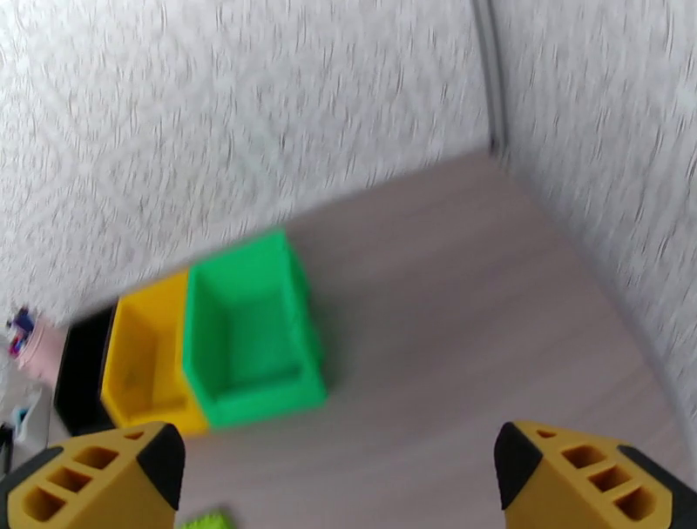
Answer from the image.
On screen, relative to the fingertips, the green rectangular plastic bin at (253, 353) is higher.
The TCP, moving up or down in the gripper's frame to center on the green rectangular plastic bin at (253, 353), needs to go 17.6 cm down.
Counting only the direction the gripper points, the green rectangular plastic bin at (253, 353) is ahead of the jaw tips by 24.4 cm.
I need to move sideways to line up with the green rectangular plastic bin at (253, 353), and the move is 10.4 cm left.
